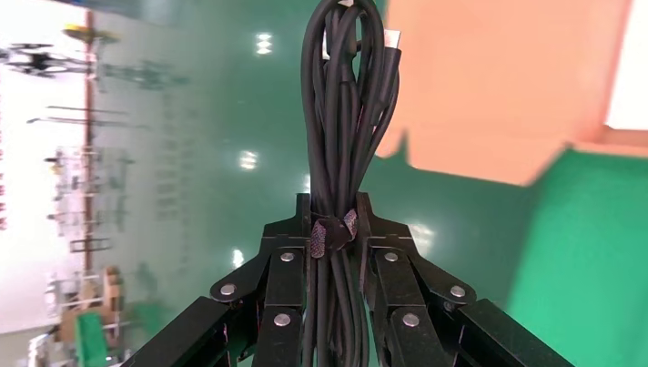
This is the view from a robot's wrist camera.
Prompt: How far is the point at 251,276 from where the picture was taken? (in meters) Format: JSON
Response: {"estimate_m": 0.116}

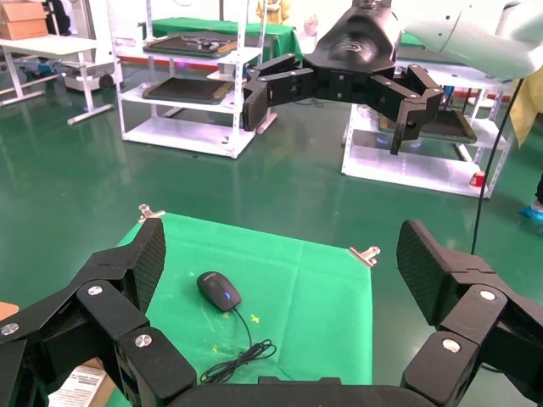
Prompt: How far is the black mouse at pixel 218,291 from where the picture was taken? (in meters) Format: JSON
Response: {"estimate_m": 0.710}

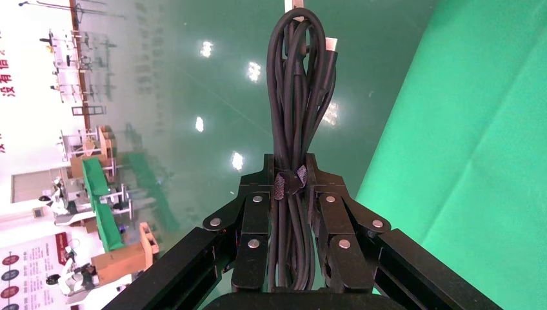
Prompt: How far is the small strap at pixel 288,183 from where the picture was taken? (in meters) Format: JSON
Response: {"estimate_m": 0.152}

